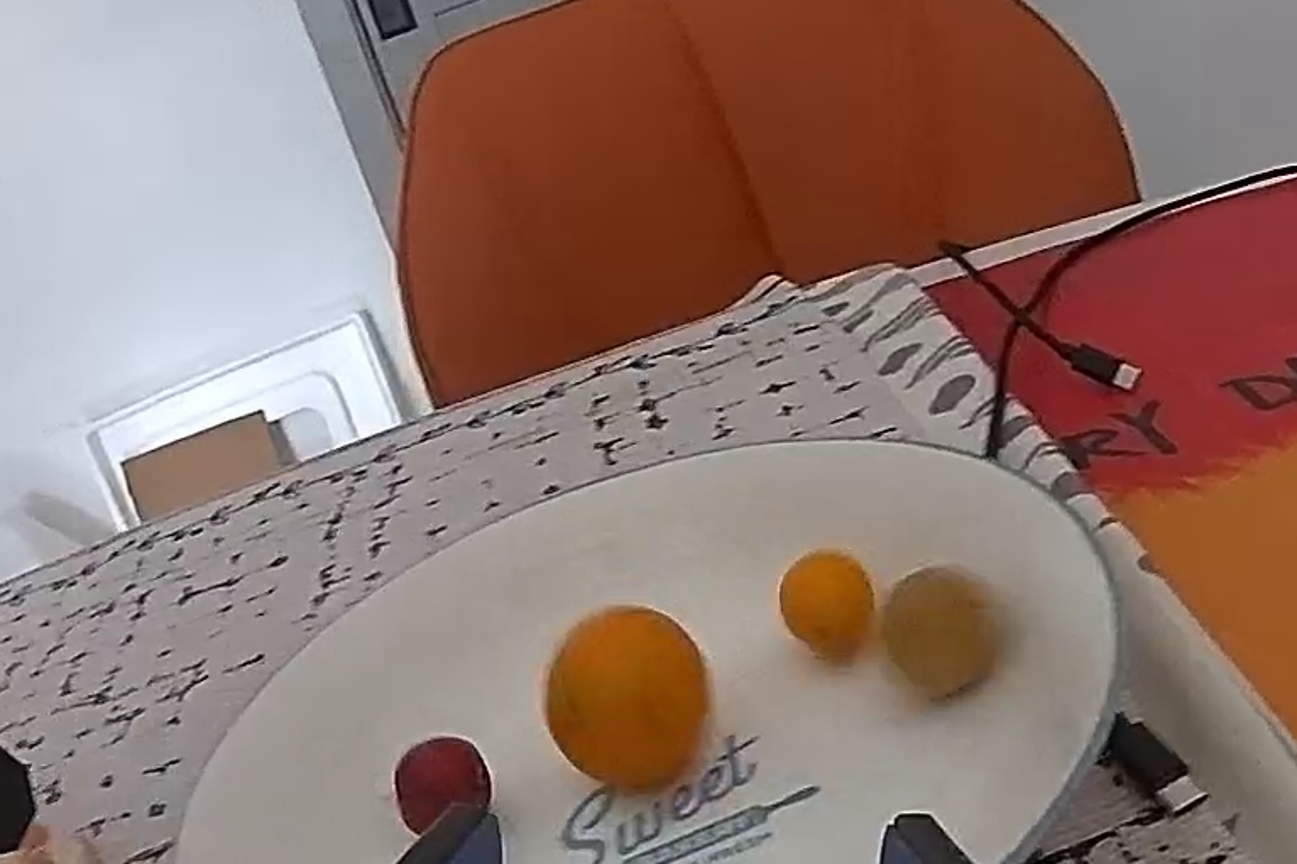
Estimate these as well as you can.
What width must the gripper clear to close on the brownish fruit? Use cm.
2.6 cm
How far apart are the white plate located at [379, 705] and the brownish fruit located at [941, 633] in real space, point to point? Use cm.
14.1 cm
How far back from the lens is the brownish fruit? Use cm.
25.9 cm
